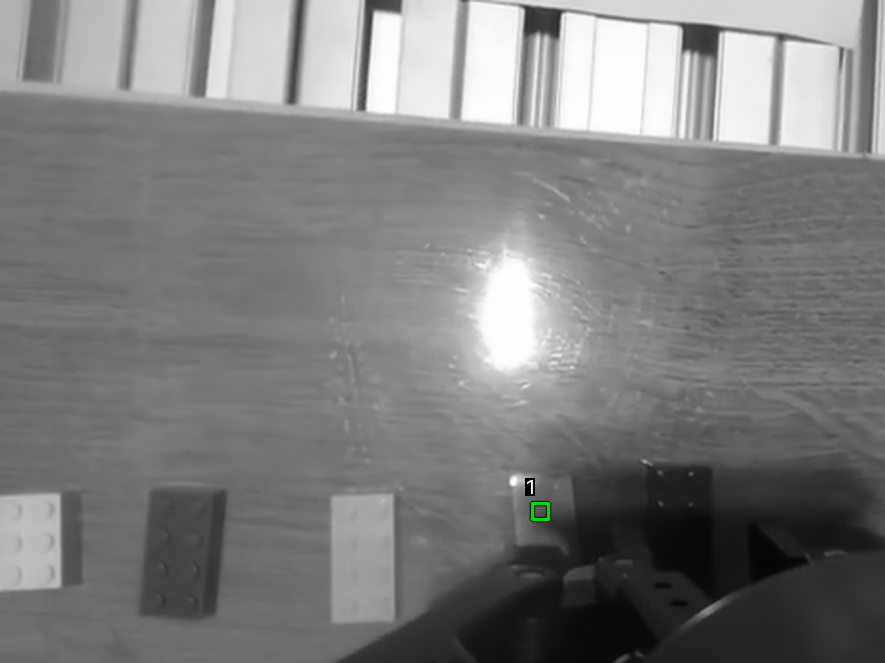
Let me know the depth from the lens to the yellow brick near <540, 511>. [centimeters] 22.8 cm
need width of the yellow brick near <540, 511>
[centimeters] 1.6 cm
